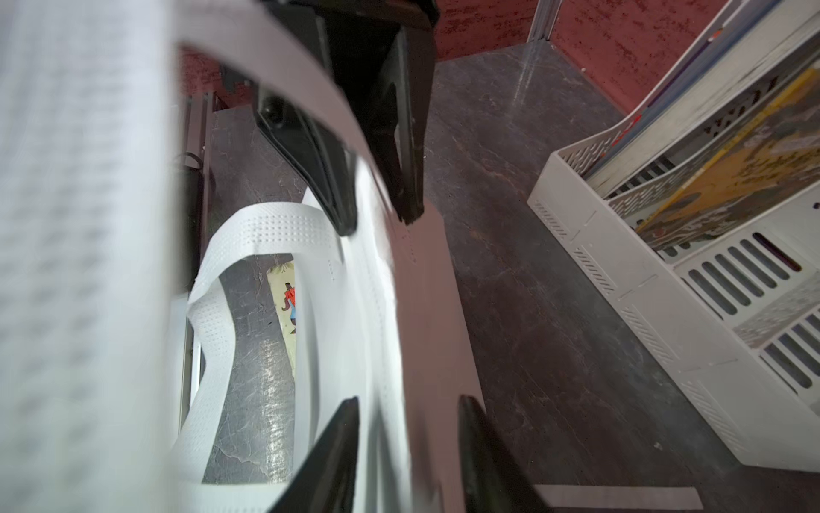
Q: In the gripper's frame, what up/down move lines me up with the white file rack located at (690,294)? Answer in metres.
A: 0.058 meters down
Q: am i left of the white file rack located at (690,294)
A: yes
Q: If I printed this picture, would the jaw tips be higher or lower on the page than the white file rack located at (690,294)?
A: lower
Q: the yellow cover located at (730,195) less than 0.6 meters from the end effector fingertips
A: yes
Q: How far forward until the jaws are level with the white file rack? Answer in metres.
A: roughly 0.152 meters
